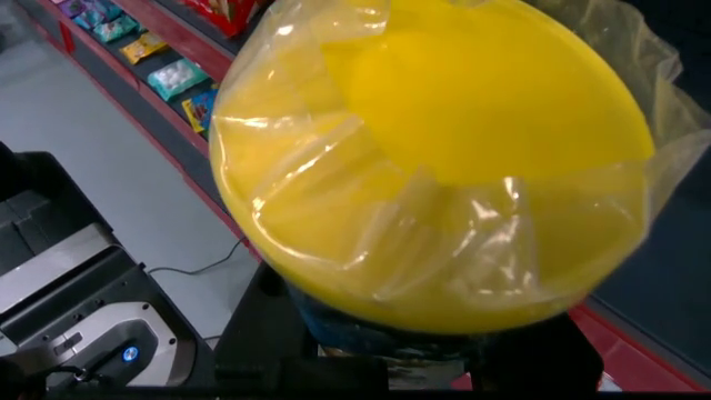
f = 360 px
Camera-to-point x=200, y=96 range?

99 cm.

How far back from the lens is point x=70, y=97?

176 cm.

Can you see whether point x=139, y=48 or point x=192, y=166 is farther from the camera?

Point x=192, y=166.

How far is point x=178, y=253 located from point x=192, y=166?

33 cm.

